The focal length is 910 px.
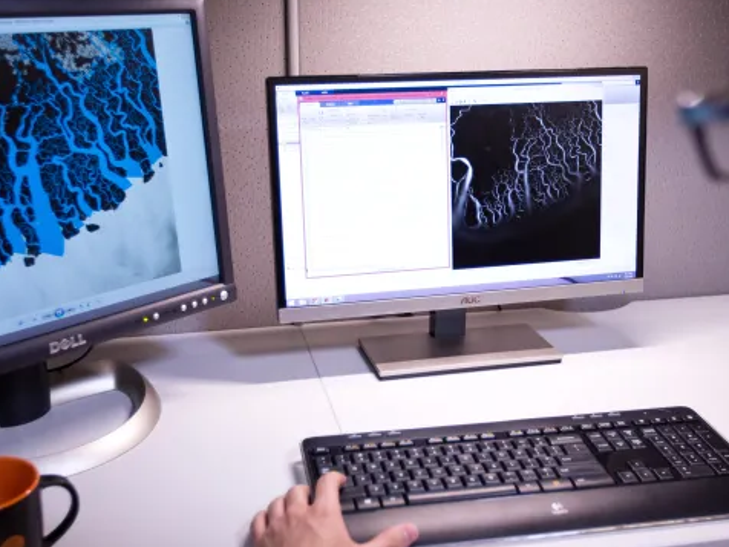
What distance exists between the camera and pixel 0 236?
987 mm

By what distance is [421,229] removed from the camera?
1.25 meters

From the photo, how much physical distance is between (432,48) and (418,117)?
21cm

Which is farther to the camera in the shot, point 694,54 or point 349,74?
point 694,54

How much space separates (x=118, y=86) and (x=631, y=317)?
0.88 metres

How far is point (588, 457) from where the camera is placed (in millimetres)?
973

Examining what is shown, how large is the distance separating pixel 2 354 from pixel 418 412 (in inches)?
19.3

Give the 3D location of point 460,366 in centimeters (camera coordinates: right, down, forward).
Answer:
(13, 13, 126)

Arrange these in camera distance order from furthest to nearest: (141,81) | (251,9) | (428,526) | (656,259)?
(656,259) → (251,9) → (141,81) → (428,526)

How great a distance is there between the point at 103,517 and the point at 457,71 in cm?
77

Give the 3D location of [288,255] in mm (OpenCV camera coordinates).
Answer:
(-101, -24, 1217)

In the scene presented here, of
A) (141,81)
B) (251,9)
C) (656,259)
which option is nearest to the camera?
(141,81)

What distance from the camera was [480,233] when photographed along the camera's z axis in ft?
4.17

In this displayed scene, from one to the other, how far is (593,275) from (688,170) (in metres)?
0.36

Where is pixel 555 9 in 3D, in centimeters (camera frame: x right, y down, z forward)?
(29, -41, 141)

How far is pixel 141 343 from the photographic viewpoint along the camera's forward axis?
1.38m

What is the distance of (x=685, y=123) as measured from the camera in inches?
24.3

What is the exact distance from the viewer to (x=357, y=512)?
2.91ft

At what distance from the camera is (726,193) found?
5.17 feet

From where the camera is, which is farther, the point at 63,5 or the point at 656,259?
the point at 656,259

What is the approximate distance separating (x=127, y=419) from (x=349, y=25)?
0.64 meters

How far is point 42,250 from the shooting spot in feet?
3.36

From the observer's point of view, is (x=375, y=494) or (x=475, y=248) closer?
(x=375, y=494)
